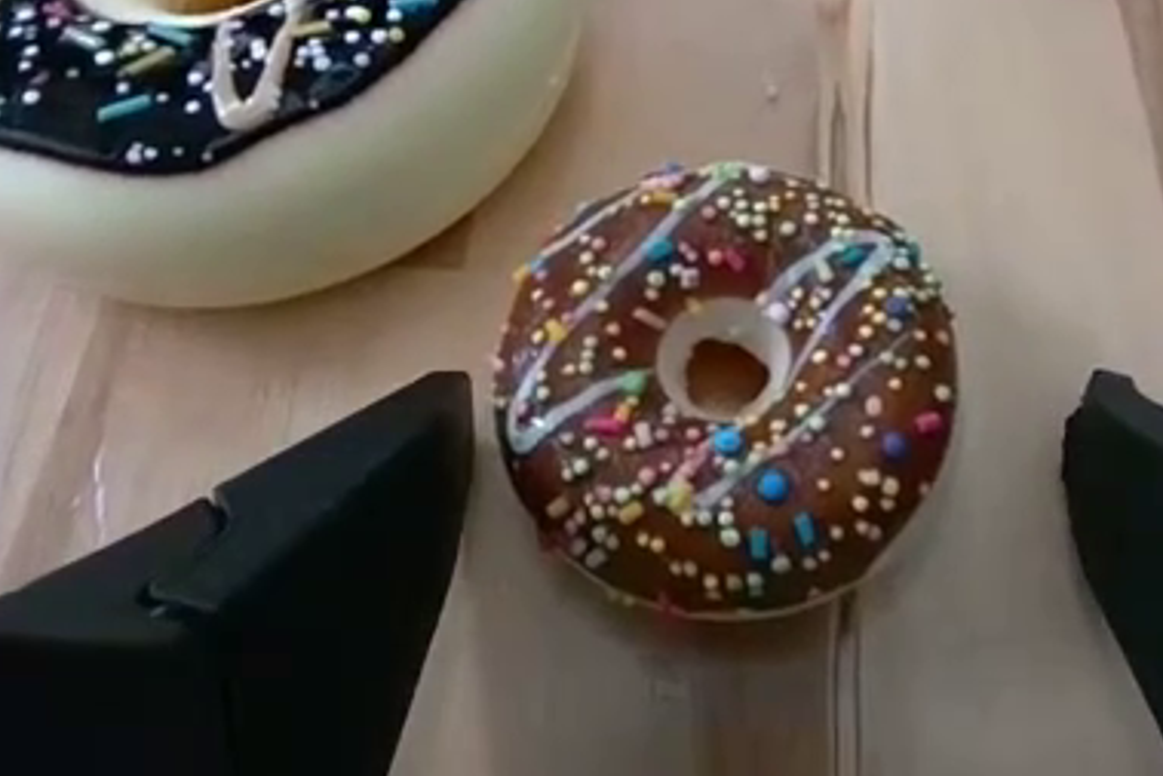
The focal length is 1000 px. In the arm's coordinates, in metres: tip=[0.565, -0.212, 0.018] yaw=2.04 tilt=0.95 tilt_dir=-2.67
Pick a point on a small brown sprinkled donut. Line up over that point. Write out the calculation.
Small brown sprinkled donut: at (731, 388)
Spot straight below the gripper: (784, 431)
Error right in the image ~ -0.005 m
Error up in the image ~ 0.000 m
Image right, in the arm's axes = (cos(yaw), sin(yaw)) = (cos(2.04), sin(2.04)) = (-0.452, 0.892)
Image up, in the arm's axes = (-sin(yaw), cos(yaw)) = (-0.892, -0.452)
Move = error right * image right + error up * image up = -0.005 * (-0.452, 0.892) + 0.000 * (-0.892, -0.452) = (0.002, -0.004) m
Target = tip + move = (0.565, -0.212) + (0.002, -0.004) = (0.567, -0.216) m
Length of the move = sqrt(0.002**2 + (-0.004)**2) = 0.004 m
Lined up before the move (within 0.02 m)? 0.004 < 0.02, so yes
